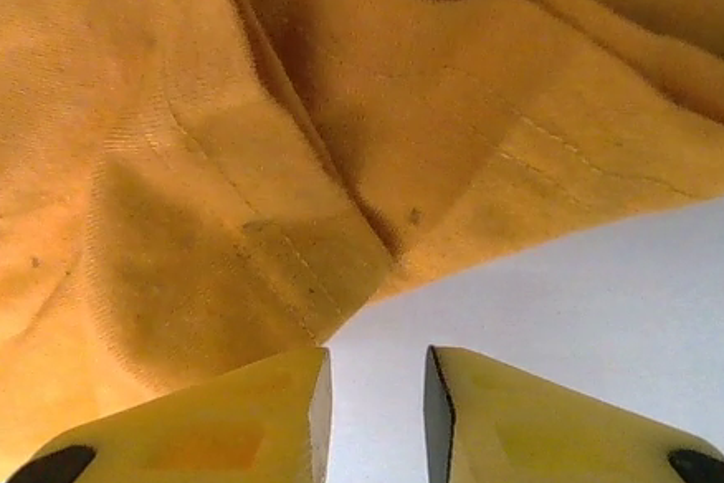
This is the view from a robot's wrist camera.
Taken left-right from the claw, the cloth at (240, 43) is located 0.021 metres to the left.
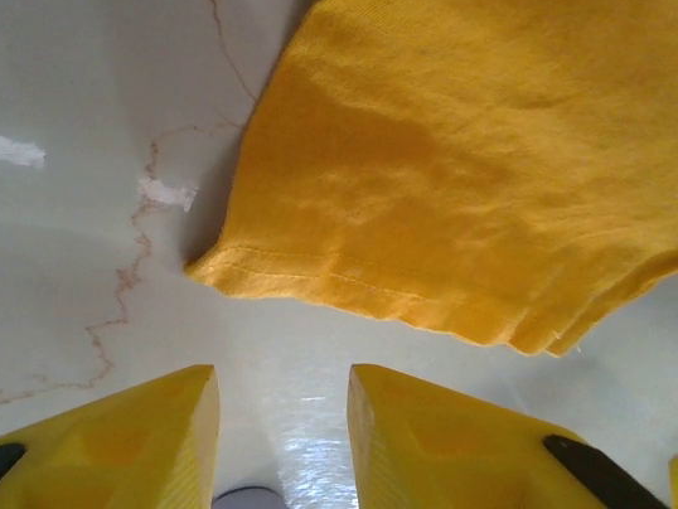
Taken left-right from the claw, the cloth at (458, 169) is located 0.047 metres to the right.
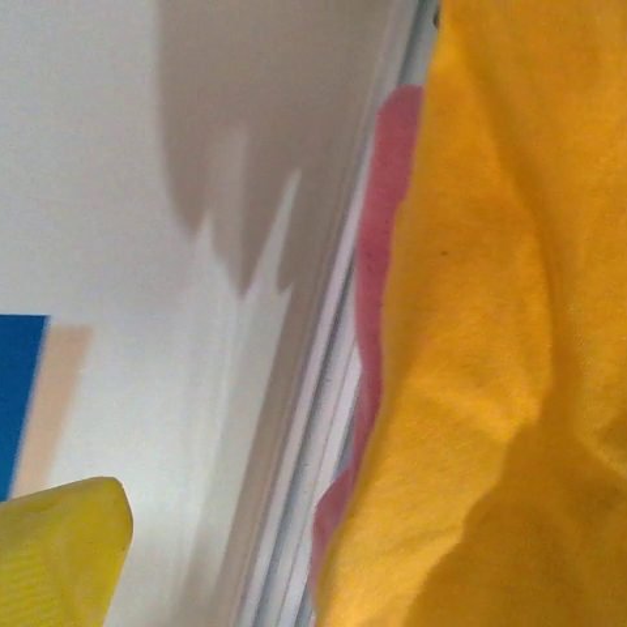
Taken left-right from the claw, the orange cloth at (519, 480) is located 0.035 metres to the right.
